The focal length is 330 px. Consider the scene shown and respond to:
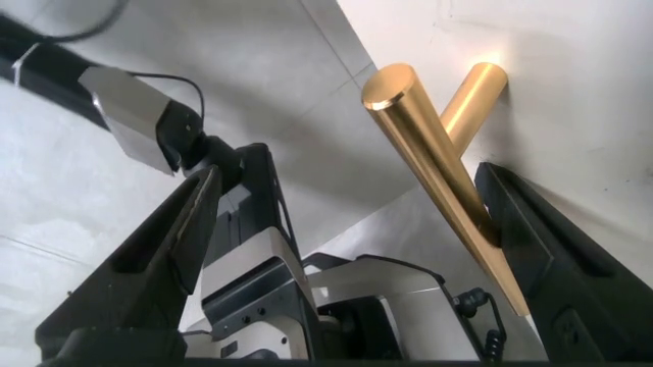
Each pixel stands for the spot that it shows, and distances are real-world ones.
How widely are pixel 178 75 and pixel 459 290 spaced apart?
28.08 inches

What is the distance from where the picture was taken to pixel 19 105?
1.866ft

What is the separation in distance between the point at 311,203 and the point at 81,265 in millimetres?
612

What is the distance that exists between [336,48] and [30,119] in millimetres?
563

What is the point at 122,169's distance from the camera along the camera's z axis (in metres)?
0.688

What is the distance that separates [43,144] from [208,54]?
1.183ft

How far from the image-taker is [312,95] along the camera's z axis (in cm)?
67.8

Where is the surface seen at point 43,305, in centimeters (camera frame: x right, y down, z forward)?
(-78.8, 34.3, 91.9)

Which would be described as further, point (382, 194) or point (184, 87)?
point (382, 194)

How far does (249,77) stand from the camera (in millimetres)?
638

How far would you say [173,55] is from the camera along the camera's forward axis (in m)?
0.592

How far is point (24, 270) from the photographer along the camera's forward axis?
2.705 ft

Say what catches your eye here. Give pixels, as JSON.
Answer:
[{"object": "brass handle", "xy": [434, 167]}]

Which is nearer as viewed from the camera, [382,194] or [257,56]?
[257,56]

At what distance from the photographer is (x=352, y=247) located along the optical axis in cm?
94.0

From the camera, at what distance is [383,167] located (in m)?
0.849

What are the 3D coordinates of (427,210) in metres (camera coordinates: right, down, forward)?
(0.258, 0.072, 0.856)
